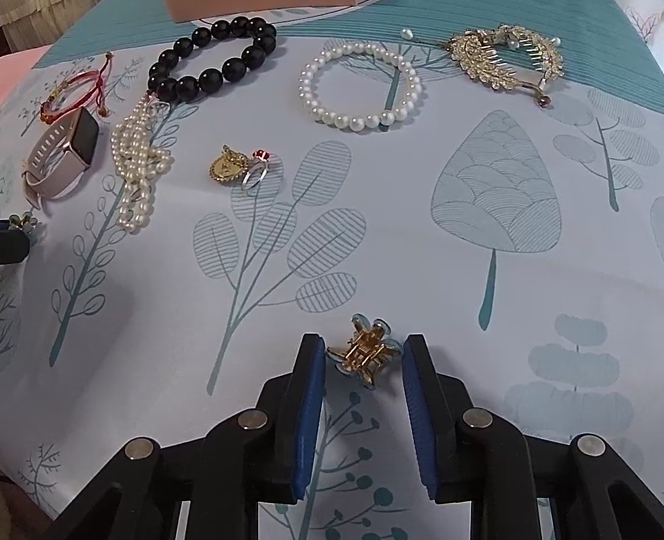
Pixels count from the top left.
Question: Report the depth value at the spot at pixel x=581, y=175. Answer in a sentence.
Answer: In camera coordinates, the spot at pixel x=581, y=175 has a depth of 150 mm.

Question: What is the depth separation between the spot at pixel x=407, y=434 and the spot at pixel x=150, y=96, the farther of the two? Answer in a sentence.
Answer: Behind the spot at pixel x=407, y=434, at a greater camera distance, sits the spot at pixel x=150, y=96, by 95 mm.

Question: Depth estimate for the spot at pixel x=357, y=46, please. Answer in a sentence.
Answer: The spot at pixel x=357, y=46 lies at roughly 201 mm from the camera.

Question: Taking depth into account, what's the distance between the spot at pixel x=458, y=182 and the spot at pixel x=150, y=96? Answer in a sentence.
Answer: The real-world distance between the spot at pixel x=458, y=182 and the spot at pixel x=150, y=96 is approximately 200 mm.

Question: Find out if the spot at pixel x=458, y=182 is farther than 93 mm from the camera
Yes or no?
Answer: yes

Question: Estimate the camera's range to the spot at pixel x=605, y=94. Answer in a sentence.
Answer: The range from the camera to the spot at pixel x=605, y=94 is 174 mm.

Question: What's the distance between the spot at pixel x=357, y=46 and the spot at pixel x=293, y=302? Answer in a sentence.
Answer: The distance of the spot at pixel x=357, y=46 from the spot at pixel x=293, y=302 is about 161 mm.

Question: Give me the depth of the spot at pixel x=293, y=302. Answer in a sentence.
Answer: Relative to the camera, the spot at pixel x=293, y=302 sits at a depth of 142 mm.

